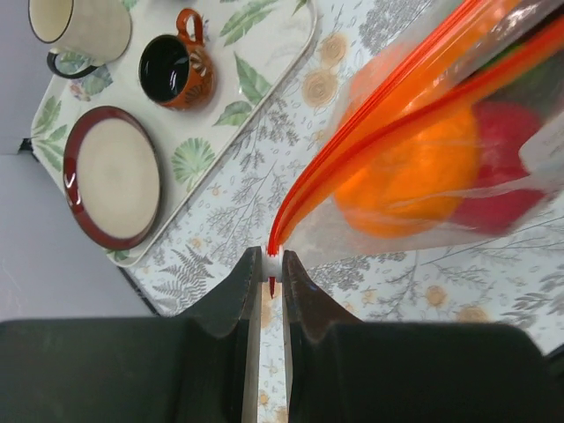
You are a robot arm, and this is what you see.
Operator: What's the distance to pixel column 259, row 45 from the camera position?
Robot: around 39.2 cm
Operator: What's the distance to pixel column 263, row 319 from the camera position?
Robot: around 43.6 cm
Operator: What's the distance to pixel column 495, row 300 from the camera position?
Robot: around 32.5 cm
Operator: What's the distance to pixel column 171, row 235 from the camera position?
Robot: around 48.5 cm
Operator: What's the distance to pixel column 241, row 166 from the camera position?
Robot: around 42.5 cm
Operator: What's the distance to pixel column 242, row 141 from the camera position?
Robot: around 42.0 cm
